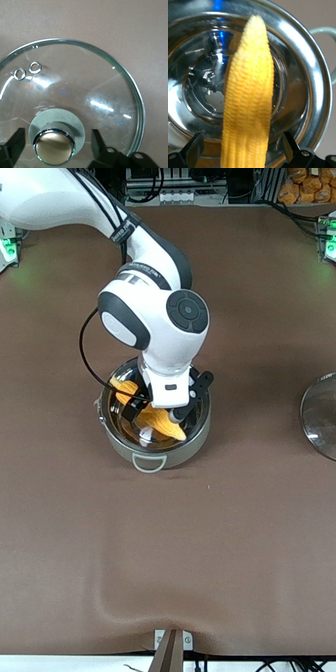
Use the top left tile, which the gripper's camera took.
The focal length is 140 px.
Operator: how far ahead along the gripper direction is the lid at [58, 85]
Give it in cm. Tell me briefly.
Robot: Roughly 4 centimetres.
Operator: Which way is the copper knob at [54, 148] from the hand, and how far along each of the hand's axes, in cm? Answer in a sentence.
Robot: Travel 0 centimetres left, 0 centimetres down and 2 centimetres back.
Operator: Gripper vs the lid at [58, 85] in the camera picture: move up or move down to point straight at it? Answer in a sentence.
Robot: Go up to aim at the lid at [58, 85].
